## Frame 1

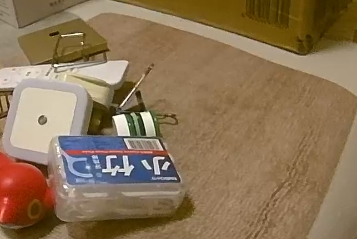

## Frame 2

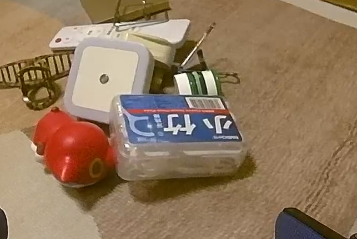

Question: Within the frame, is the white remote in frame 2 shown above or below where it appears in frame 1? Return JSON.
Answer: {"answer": "above"}

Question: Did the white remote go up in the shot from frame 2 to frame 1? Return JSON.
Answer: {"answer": "no"}

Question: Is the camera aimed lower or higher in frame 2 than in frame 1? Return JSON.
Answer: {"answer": "lower"}

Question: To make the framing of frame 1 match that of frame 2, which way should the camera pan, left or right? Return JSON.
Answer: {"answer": "left"}

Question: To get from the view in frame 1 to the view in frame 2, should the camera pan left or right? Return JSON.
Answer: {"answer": "left"}

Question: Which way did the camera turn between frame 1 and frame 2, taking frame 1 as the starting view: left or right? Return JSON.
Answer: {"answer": "left"}

